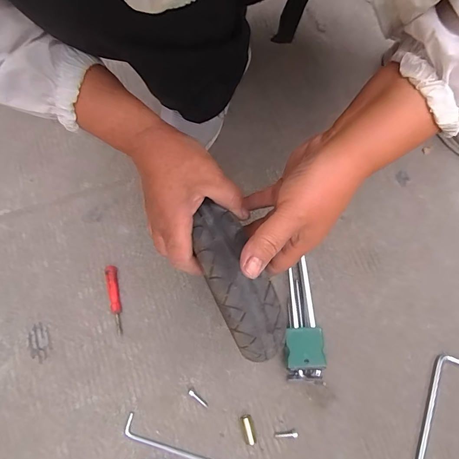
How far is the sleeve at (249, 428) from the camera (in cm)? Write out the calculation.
Opposite edges: (245, 414), (252, 446)
Physical size across the line of sight ≈ 4.0 cm
Apparent size = √((252 − 245)² + (446 − 414)²) = 33 px
Focal length ≈ 340 px
Distance = focal length × physical size / apparent size = 340 × 4.0 / 33 = 41.2 cm
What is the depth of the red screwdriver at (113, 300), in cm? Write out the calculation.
Opposite edges: (111, 265), (119, 334)
Physical size across the line of sight ≈ 9.4 cm
Apparent size = √((119 − 111)² + (334 − 265)²) = 69 px
Distance = focal length × physical size / apparent size = 340 × 9.4 / 69 = 46.3 cm
